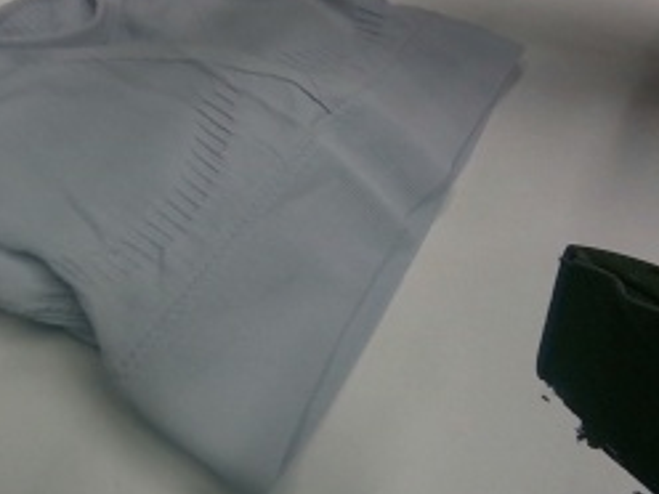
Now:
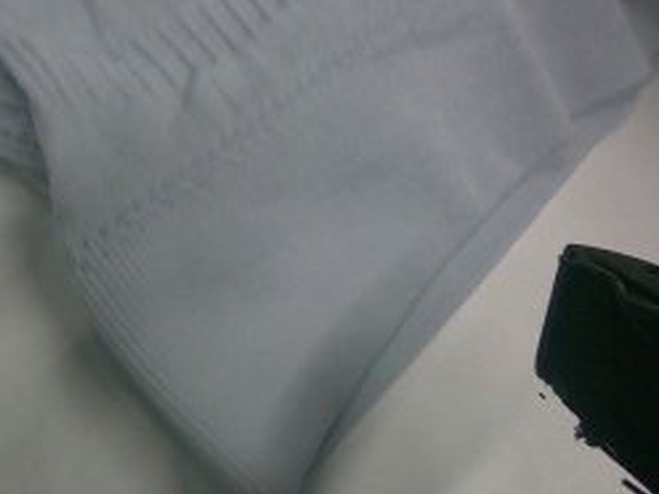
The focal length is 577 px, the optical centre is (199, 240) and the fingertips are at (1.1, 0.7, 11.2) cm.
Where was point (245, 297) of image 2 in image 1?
[222, 373]
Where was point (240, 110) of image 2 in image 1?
[194, 265]
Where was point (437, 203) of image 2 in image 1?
[331, 289]
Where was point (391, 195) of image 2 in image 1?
[299, 291]
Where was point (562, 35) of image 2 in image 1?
[384, 165]
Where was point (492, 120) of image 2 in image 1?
[353, 229]
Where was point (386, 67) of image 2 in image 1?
[276, 216]
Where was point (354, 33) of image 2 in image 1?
[251, 202]
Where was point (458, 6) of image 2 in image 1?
[310, 169]
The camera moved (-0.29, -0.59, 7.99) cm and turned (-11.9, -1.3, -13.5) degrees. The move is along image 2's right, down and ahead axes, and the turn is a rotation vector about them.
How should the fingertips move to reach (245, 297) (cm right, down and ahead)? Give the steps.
In image 1: (222, 373)
Lens distortion: small
Without the rotation = (222, 373) rotated by (11.9, 1.3, 13.5) degrees = (217, 255)
Shift in y = 255 - 297 = -42 px
Pixels from centre = 255 - 240 = 15 px
Depth = (focal length × move down - pixels from centre × move ahead) / shift = (577 × (-0.59) - 15 × 7.99) / (-42) = (-340.43 - 119.85) / (-42) = -460.28 / (-42) = 11.0 cm
Right of the camera = (x - centre x) × depth / focal length = (245 - 199) × 11.0 / 577 = 0.9 cm
Down from the camera = (y - centre y) × depth / focal length = (297 - 240) × 11.0 / 577 = 1.1 cm
From the fingertips = (right, down, depth) - fingertips = (0.9, 1.1, 11.0) - (1.1, 0.7, 11.2) = (-0.2, 0.4, -0.2) cm
Would closing now pinch that exact spot? yes
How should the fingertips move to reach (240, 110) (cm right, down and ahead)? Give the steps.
In image 1: (194, 265)
Lens distortion: small
Without the rotation = (194, 265) rotated by (11.9, 1.3, 13.5) degrees = (215, 145)
Shift in y = 145 - 110 = 35 px
Pixels from centre = 145 - 240 = -95 px
Depth = (focal length × move down - pixels from centre × move ahead) / shift = (577 × (-0.59) - (-95) × 7.99) / 35 = (-340.43 - (-759.05)) / 35 = 418.62 / 35 = 12.0 cm
Right of the camera = (x - centre x) × depth / focal length = (240 - 199) × 12.0 / 577 = 0.9 cm
Down from the camera = (y - centre y) × depth / focal length = (110 - 240) × 12.0 / 577 = -2.7 cm
From the fingertips = (right, down, depth) - fingertips = (0.9, -2.7, 12.0) - (1.1, 0.7, 11.2) = (-0.2, -3.4, 0.8) cm
Would closing now pinch that exact spot? no
